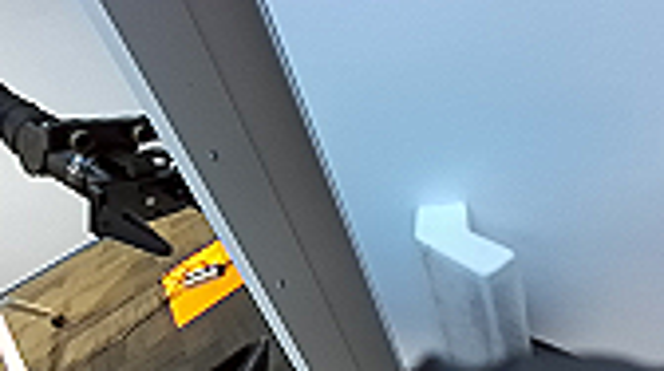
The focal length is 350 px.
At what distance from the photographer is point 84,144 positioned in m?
0.33

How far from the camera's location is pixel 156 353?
1.60 metres

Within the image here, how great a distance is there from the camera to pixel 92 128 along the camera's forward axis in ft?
1.06

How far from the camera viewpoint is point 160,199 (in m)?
0.34
